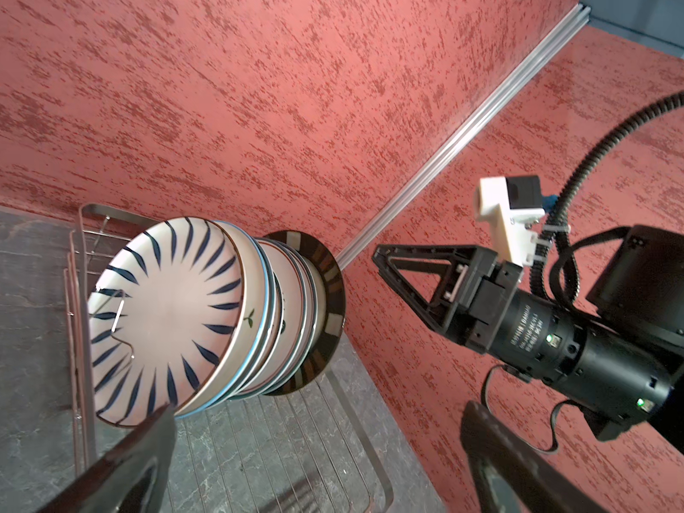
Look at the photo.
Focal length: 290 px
Of the spot at pixel (581, 375) and the blue-dashed plate at (169, 319), the shallower in depth is the spot at pixel (581, 375).
The dark-rimmed plate at (331, 312) is at a depth of 39 cm.
From the lens, the spot at pixel (515, 132) is about 79 cm away.
The camera sees the spot at pixel (327, 151) at a depth of 60 cm.
Looking at the spot at pixel (461, 318) and the spot at pixel (607, 101), the camera sits closer to the spot at pixel (461, 318).
The camera's distance to the spot at pixel (425, 374) comes out to 79 cm.
